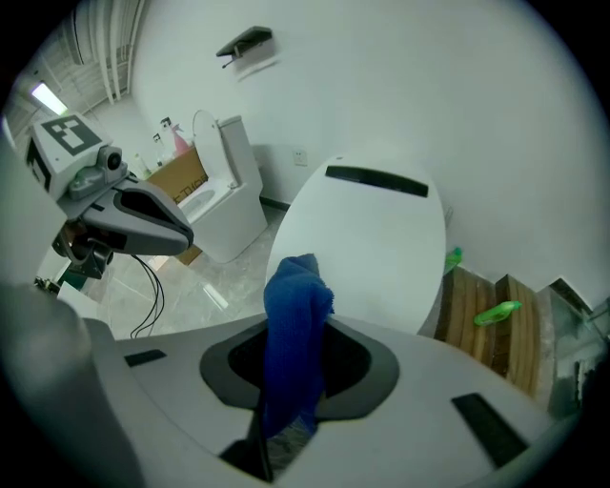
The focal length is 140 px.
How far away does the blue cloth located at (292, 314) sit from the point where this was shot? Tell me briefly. It's 72 mm away.
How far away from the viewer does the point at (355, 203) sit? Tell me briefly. Roughly 352 mm from the viewpoint.
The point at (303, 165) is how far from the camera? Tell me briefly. Depth: 746 mm.
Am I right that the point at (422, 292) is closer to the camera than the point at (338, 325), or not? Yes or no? No.
